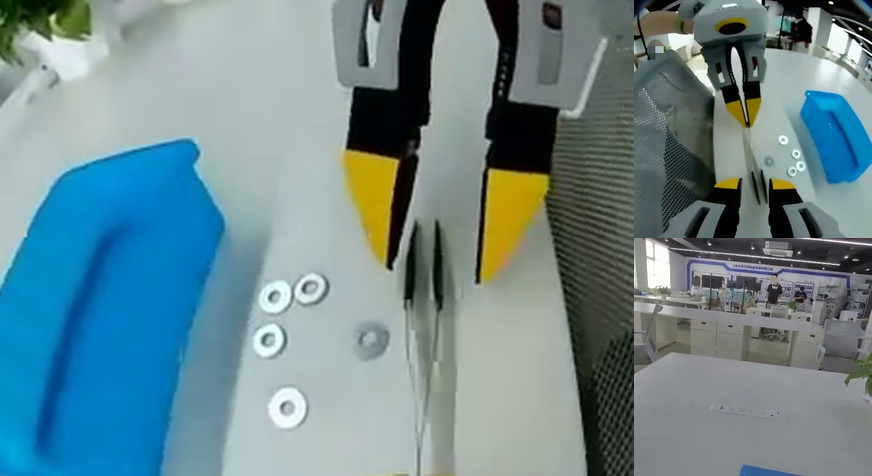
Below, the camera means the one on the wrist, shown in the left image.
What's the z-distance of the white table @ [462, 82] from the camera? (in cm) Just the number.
25.1

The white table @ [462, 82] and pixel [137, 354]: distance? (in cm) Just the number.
24.8

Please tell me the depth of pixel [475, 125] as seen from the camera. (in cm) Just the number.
22.0

